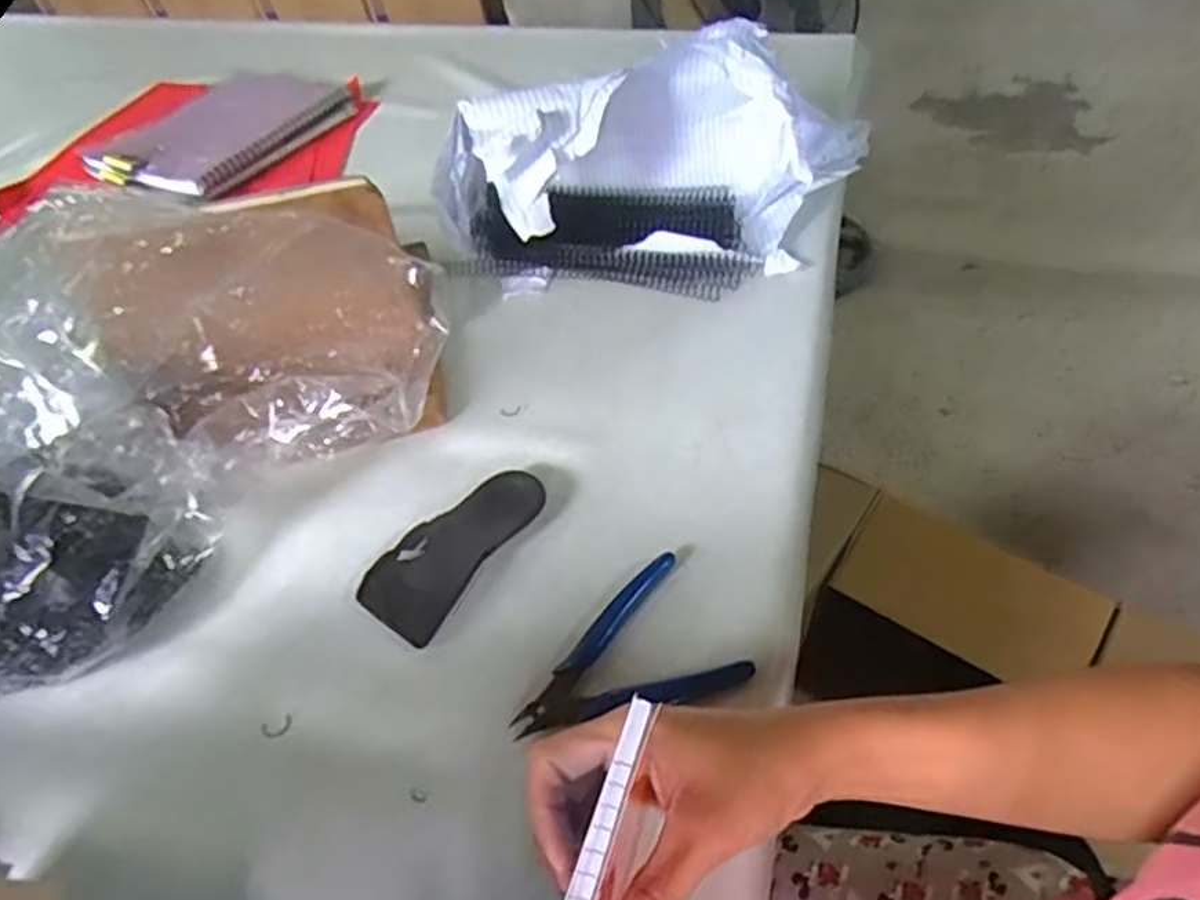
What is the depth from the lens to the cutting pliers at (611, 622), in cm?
41.6
